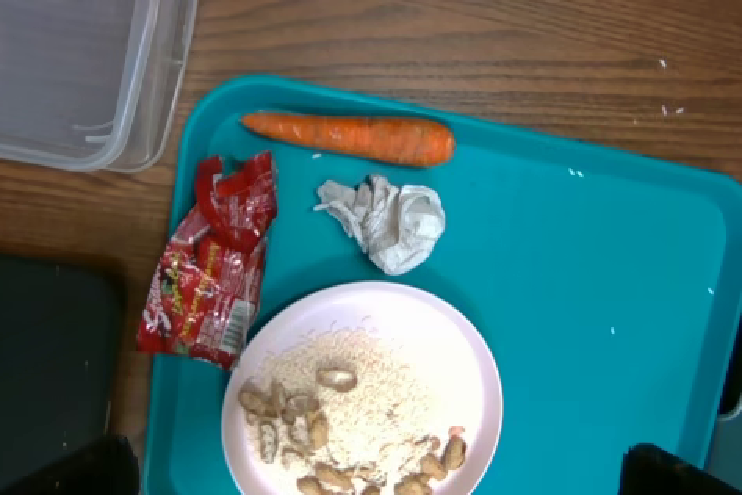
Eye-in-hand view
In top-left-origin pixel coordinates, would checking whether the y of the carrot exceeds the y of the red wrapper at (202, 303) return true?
no

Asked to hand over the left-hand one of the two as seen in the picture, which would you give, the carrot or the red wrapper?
the red wrapper

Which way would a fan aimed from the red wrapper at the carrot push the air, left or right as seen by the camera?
right

